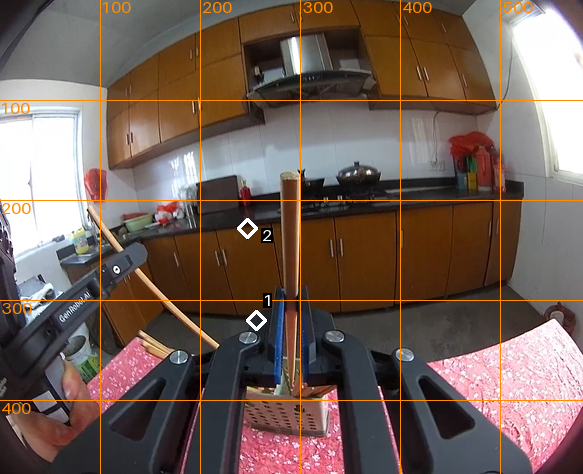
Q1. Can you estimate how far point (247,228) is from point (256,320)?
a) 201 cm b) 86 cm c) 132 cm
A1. c

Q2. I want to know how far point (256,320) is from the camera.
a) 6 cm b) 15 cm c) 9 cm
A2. c

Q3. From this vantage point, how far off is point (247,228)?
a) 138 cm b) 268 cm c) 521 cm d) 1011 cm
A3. a

